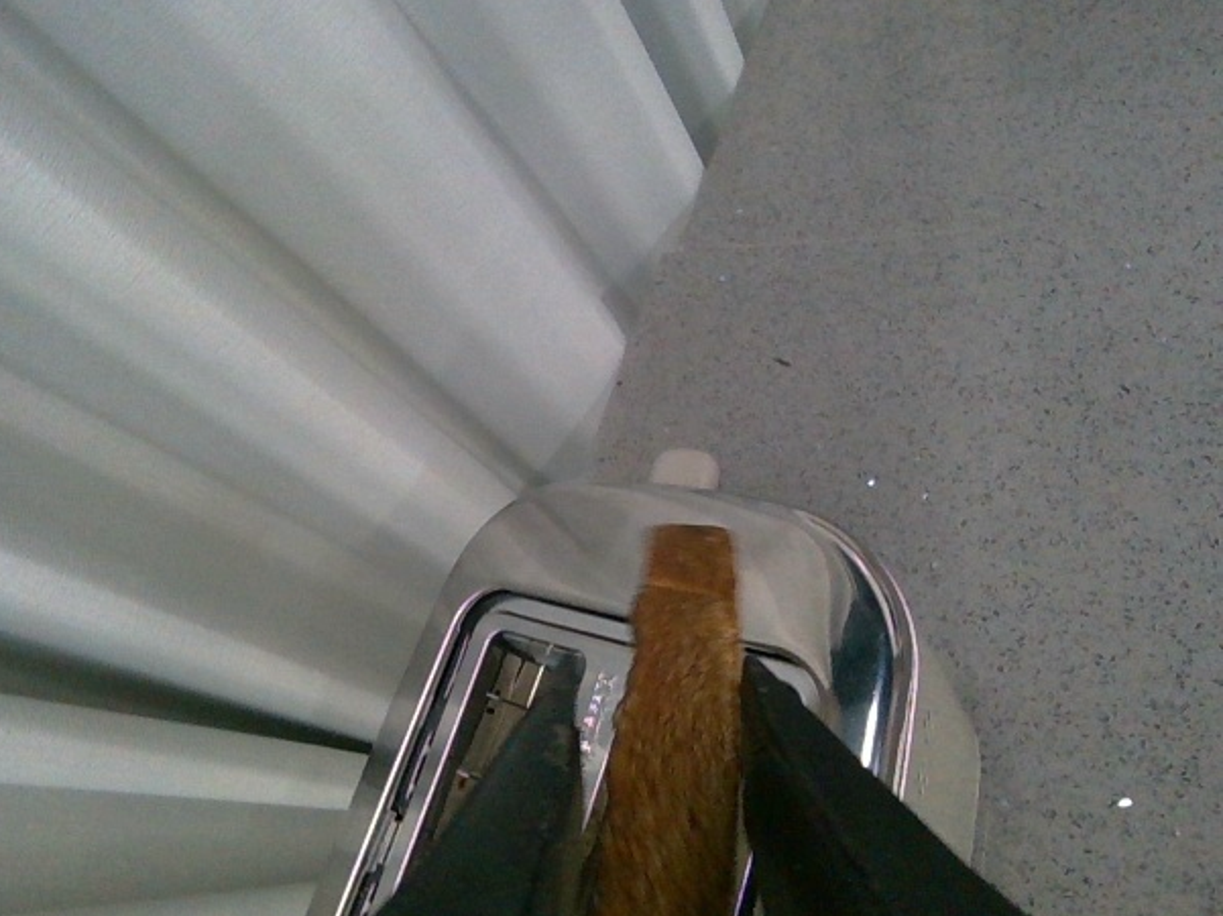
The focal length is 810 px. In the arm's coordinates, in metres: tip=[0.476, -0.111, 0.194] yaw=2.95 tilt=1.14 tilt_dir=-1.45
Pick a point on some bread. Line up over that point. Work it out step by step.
Bread: at (672, 752)
Going straight down, the gripper lands at: (636, 675)
Offset right in the image ≈ 0.006 m
Offset up in the image ≈ -0.011 m
Image right, in the arm's axes = (cos(yaw), sin(yaw)) = (cos(2.95), sin(2.95)) = (-0.982, 0.190)
Image up, in the arm's axes = (-sin(yaw), cos(yaw)) = (-0.190, -0.982)
Move = offset right * image right + offset up * image up = 0.006 * (-0.982, 0.190) + (-0.011) * (-0.190, -0.982) = (-0.004, 0.012) m
Goal = tip + move = (0.476, -0.111) + (-0.004, 0.012) = (0.472, -0.099) m
Length of the move = sqrt((-0.004)^2 + 0.012^2) = 0.013 m
Lined up before moving (within 0.02 m)? 0.013 < 0.02, so yes
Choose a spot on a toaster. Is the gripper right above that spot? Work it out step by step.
Toaster: at (847, 630)
Going straight down, the gripper lands at: (636, 675)
Offset right in the image ≈ 0.001 m
Offset up in the image ≈ 0.039 m
Image right, in the arm's axes = (cos(yaw), sin(yaw)) = (cos(2.95), sin(2.95)) = (-0.982, 0.190)
Image up, in the arm's axes = (-sin(yaw), cos(yaw)) = (-0.190, -0.982)
Move = offset right * image right + offset up * image up = 0.001 * (-0.982, 0.190) + 0.039 * (-0.190, -0.982) = (-0.008, -0.038) m
Goal = tip + move = (0.476, -0.111) + (-0.008, -0.038) = (0.468, -0.149) m
Length of the move = sqrt((-0.008)^2 + (-0.038)^2) = 0.039 m
Lined up (within 0.02 m)? 0.039 >= 0.02, so no
